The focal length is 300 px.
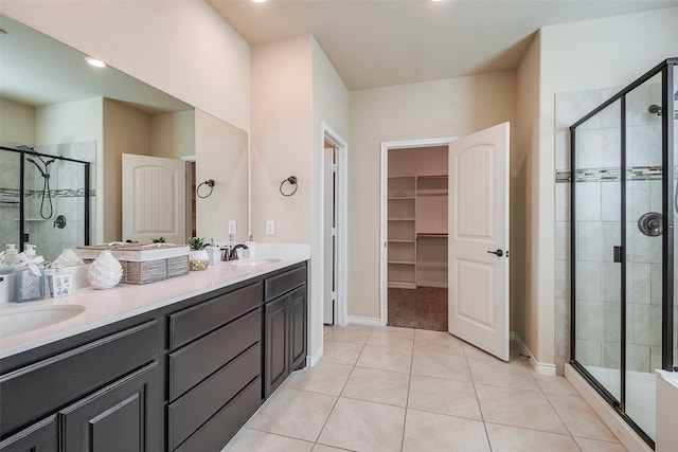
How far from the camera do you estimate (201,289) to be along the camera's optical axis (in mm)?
1364

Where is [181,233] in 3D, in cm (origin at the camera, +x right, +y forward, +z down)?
(-106, 205, 5)

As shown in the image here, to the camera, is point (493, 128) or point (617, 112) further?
point (493, 128)

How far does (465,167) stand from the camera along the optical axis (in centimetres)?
302

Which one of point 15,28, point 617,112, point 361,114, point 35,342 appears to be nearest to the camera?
point 35,342

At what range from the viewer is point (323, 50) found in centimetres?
277

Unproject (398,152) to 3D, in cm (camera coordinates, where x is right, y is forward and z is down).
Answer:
(111, 562, -135)

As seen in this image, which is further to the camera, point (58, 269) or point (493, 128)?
point (493, 128)

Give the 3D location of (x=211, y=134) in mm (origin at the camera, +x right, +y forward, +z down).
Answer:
(-957, 2275, -683)

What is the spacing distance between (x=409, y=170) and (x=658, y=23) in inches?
138

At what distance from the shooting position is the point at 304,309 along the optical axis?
8.06ft

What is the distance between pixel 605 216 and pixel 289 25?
277 centimetres

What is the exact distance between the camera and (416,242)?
5598 mm

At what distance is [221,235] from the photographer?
7.89ft

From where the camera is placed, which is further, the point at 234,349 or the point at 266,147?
the point at 266,147

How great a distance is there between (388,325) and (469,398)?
59.0 inches

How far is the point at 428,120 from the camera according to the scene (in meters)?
3.38

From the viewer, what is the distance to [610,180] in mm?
2182

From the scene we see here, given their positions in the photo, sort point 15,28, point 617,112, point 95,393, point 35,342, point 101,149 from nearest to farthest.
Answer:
point 35,342
point 95,393
point 15,28
point 101,149
point 617,112

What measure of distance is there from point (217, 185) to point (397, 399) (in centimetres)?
203

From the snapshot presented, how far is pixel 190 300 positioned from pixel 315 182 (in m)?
1.48

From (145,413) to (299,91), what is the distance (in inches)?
91.5

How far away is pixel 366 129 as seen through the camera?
3.60 meters
